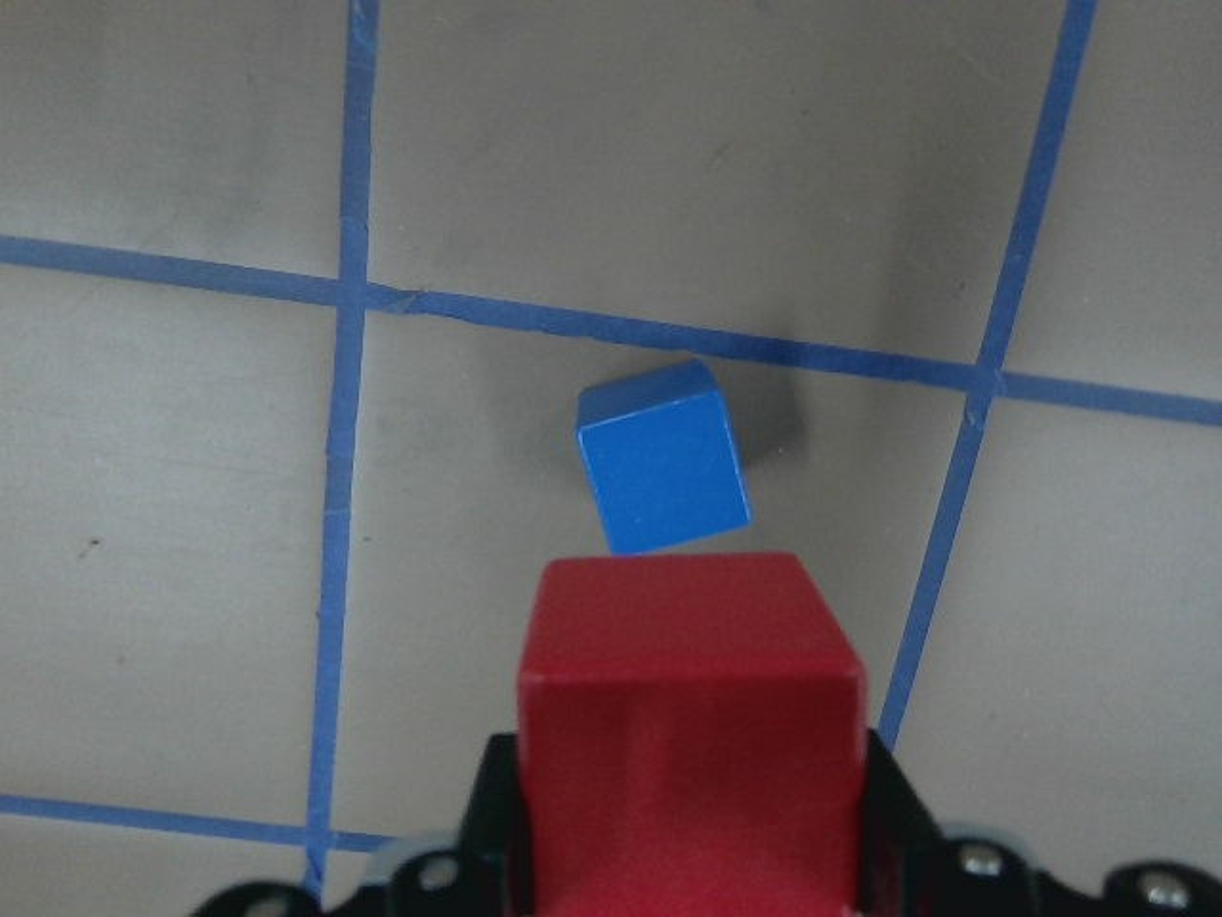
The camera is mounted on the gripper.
- Which is true of the blue block at (655, 438) compared with the red block at (694, 686): it is farther from the camera, or it is closer to the camera? Format: JSON
- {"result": "farther"}
- To get the red block at (694, 686) to the blue block at (655, 438), which way does it have to go in the frame: down or up? Format: JSON
- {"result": "up"}
- Please say whether the blue block at (655, 438) is narrow enough for gripper fingers that open to 5in. Format: JSON
- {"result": true}
